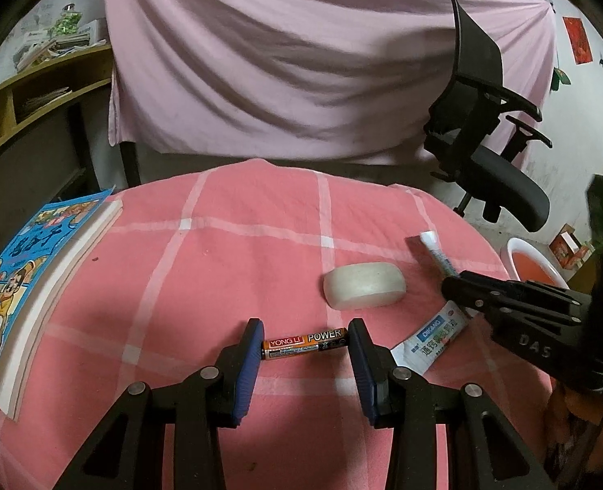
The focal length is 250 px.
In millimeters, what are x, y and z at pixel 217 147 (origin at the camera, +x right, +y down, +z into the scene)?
(-298, -351, 815)

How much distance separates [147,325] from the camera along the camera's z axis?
0.344ft

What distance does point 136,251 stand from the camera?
142mm

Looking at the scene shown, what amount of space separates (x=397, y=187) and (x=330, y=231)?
5.06 inches

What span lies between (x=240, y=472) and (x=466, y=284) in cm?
17.5

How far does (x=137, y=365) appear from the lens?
0.089 meters

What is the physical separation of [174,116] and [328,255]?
83.2 centimetres

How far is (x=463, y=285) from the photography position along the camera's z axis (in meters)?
0.149

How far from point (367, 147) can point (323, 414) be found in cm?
94.2

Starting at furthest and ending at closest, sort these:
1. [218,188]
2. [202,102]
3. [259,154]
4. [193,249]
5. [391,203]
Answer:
[259,154] > [202,102] > [391,203] > [218,188] > [193,249]

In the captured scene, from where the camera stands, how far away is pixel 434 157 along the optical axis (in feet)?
2.952

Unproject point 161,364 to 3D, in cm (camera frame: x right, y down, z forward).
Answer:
(-6.5, 5.4, 9.2)

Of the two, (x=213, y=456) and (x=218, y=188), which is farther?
(x=218, y=188)

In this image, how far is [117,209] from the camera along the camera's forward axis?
0.177 metres

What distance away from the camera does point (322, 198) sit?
20.2 cm

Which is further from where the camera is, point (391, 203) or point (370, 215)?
point (391, 203)

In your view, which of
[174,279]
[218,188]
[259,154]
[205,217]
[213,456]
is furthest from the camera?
[259,154]

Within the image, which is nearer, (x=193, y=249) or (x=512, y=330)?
(x=512, y=330)

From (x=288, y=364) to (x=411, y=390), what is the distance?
2.42 inches

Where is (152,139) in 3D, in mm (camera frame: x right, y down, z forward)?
(-539, -393, 737)

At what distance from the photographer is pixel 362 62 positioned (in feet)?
2.138

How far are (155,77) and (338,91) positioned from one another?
628mm

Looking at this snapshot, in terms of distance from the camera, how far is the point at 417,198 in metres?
0.242
